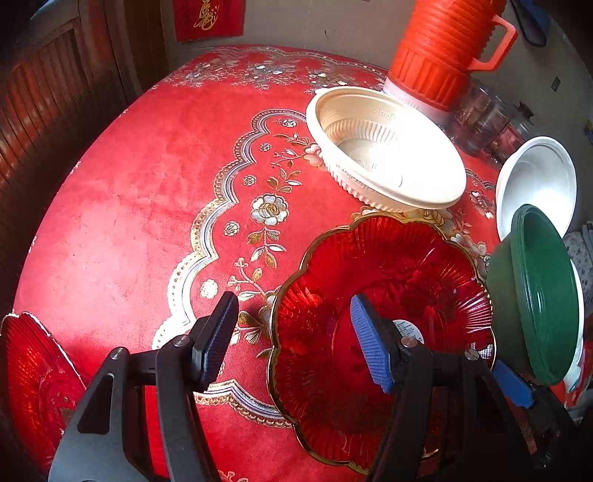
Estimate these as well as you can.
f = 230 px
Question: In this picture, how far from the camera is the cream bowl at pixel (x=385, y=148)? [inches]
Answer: About 8.3 inches.

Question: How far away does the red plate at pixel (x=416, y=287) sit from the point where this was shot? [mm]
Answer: 148 millimetres or so.

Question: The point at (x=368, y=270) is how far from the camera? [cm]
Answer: About 14.8 centimetres.

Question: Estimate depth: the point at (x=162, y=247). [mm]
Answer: Depth: 143 millimetres.

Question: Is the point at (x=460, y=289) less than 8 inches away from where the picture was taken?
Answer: yes

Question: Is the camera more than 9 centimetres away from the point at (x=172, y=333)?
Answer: yes

